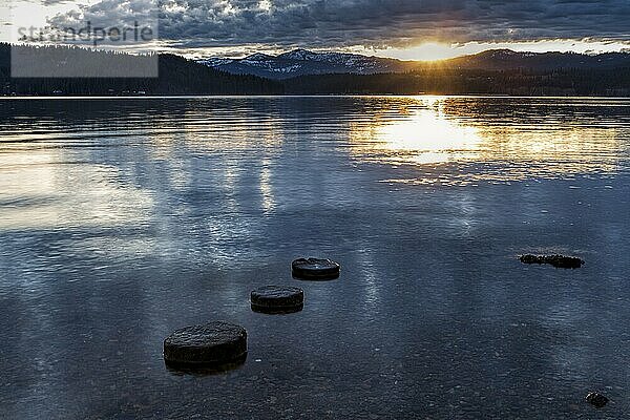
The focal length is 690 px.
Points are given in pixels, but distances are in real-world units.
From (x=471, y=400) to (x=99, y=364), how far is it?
156 inches

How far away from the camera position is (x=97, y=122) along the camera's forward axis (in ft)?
192

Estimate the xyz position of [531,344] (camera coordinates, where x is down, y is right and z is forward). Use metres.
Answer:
(1.59, 2.56, 8.13)

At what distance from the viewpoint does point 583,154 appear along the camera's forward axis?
101 ft

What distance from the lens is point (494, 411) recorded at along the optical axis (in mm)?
6414

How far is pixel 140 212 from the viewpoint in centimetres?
1675

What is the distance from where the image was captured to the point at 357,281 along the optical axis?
428 inches

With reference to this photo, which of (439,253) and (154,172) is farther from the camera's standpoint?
(154,172)

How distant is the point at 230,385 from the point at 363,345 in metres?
1.80

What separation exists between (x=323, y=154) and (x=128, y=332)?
22393 millimetres

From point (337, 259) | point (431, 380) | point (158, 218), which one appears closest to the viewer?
point (431, 380)

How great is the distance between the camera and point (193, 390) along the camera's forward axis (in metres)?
6.93

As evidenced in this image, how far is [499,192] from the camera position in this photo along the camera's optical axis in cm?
1964

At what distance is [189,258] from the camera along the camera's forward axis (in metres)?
12.3

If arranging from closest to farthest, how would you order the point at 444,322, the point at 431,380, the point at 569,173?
the point at 431,380, the point at 444,322, the point at 569,173

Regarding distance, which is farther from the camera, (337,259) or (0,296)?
(337,259)

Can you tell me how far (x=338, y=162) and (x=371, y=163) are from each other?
4.29ft

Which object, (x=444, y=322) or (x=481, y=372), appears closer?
(x=481, y=372)

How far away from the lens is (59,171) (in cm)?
2411

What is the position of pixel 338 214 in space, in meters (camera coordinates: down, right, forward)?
(0.11, 0.57, 16.58)

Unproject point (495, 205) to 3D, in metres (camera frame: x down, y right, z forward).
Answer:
(-0.12, 4.61, 17.62)

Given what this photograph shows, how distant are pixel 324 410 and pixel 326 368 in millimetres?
1036

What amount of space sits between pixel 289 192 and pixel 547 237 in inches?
322
